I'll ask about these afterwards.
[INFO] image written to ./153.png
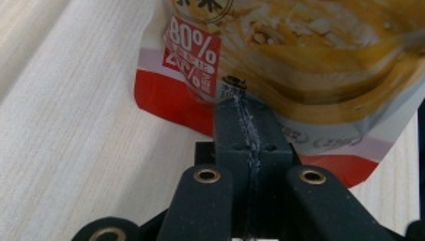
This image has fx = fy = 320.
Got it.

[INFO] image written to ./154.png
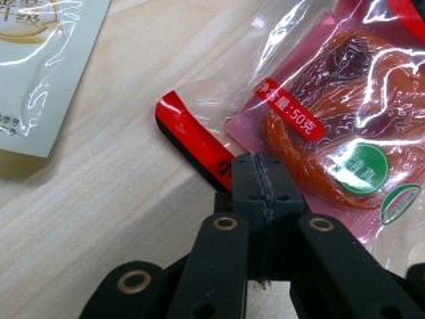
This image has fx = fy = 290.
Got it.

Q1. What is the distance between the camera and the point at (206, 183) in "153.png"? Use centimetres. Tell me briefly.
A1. It's about 6.4 centimetres away.

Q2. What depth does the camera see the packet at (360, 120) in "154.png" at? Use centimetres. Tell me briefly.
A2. 8.2 centimetres or so.

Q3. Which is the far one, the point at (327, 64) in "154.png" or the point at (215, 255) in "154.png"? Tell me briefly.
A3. The farther one is the point at (327, 64) in "154.png".

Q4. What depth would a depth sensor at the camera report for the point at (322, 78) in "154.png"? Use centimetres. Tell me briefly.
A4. 8.4 centimetres.

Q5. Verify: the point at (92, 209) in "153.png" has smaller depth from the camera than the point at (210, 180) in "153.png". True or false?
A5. False.

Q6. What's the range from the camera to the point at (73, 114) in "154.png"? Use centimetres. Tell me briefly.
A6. 11.7 centimetres from the camera.

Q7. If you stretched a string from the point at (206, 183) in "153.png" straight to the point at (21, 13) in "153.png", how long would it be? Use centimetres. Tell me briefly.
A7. 12.1 centimetres or so.

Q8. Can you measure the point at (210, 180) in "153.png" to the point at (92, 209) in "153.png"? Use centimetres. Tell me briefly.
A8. Looks like 6.6 centimetres.

